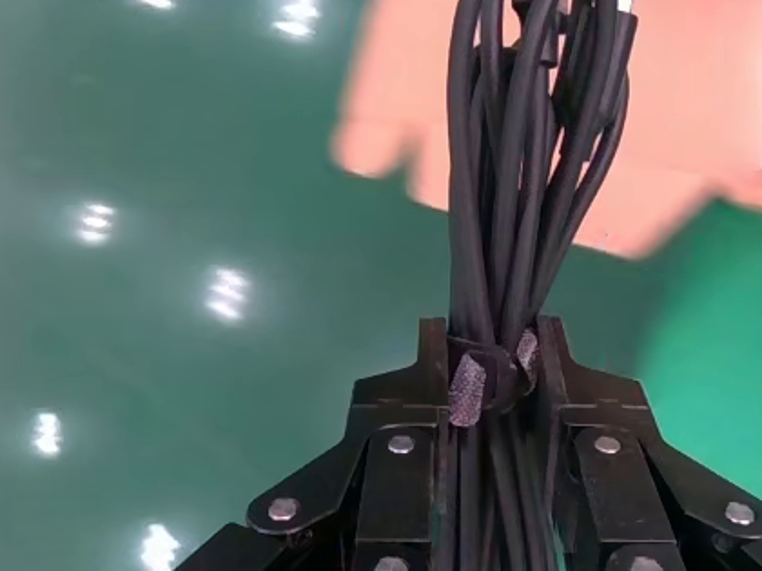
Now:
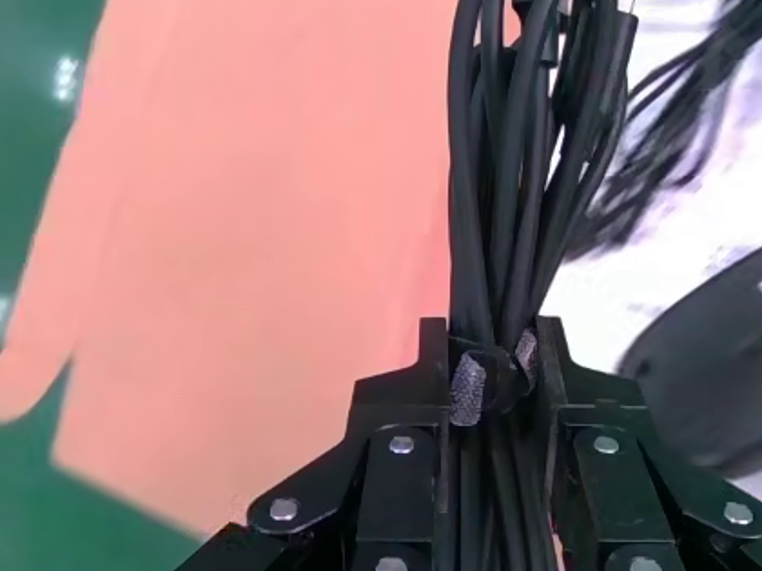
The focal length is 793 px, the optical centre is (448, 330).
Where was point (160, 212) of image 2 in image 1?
out of view
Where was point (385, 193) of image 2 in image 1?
out of view
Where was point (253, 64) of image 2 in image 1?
out of view
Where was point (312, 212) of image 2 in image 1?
out of view
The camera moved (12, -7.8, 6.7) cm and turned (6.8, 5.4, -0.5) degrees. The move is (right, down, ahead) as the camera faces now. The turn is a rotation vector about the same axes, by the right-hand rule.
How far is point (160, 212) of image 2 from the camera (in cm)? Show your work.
In image 1: out of view, so can't triangulate
Depth by eye ~ 38.3 cm
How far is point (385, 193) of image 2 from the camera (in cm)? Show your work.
In image 1: out of view, so can't triangulate
Depth by eye ~ 32.0 cm
